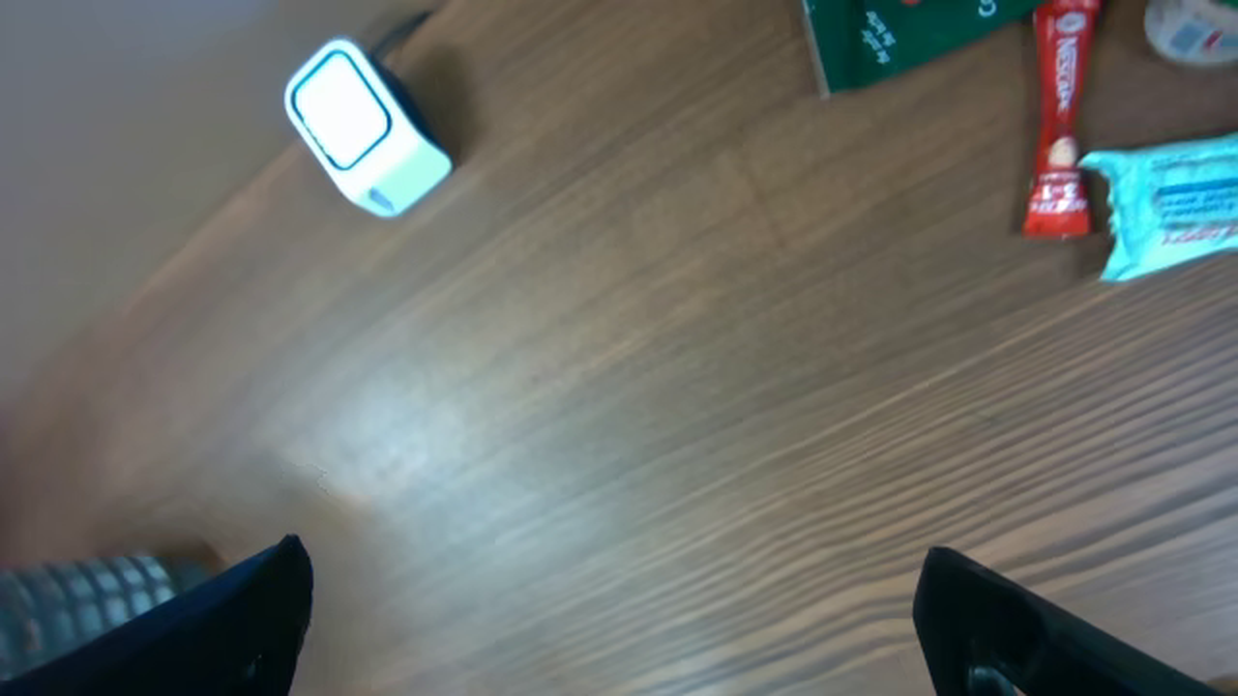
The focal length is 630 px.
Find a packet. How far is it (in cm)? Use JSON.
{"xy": [1175, 180], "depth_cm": 35.3}
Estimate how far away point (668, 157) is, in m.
0.50
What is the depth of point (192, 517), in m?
0.67
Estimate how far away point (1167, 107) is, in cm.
38.0
